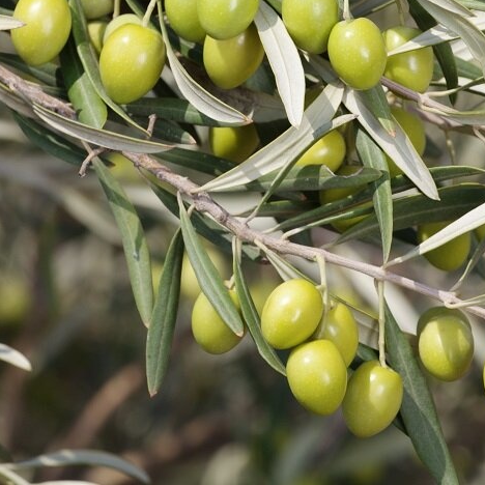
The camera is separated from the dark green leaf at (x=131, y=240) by thirty-nine centimetres.
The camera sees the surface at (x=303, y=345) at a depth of thirty-six centimetres.
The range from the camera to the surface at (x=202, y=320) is thirty-seven centimetres.
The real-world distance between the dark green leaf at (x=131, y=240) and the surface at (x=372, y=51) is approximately nine centimetres.
